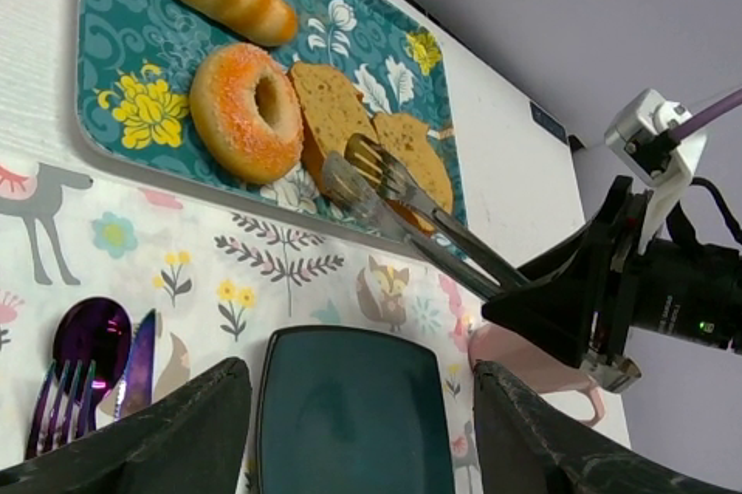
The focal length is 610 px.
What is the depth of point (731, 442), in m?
0.779
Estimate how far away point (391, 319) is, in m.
0.505
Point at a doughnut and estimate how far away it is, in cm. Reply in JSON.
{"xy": [243, 98], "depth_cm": 39.6}
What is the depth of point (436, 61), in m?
0.659
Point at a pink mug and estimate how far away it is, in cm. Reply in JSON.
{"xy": [546, 375], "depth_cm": 52.0}
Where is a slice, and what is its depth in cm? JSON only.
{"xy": [333, 109], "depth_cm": 47.7}
